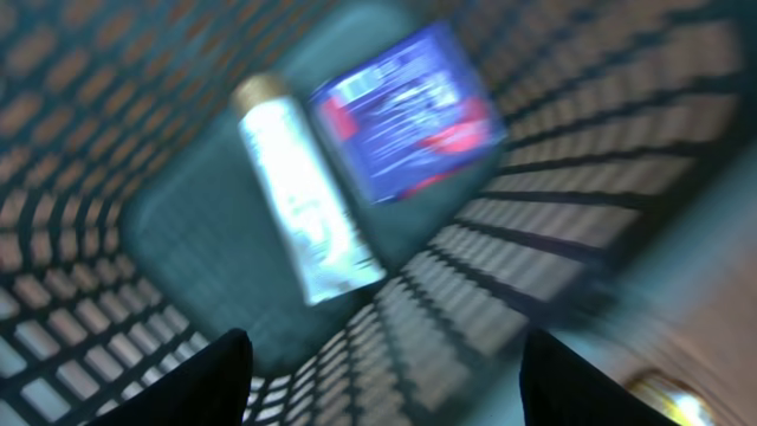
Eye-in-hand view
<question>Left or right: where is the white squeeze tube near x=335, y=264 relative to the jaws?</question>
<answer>Left.</answer>
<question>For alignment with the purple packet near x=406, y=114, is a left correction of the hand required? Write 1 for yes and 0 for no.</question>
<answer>0</answer>
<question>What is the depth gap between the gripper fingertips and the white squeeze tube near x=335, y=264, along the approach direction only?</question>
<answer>0.244 meters.</answer>
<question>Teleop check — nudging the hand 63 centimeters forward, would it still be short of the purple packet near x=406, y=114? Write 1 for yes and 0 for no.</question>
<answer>0</answer>
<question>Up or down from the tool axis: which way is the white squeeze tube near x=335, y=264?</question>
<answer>Down.</answer>
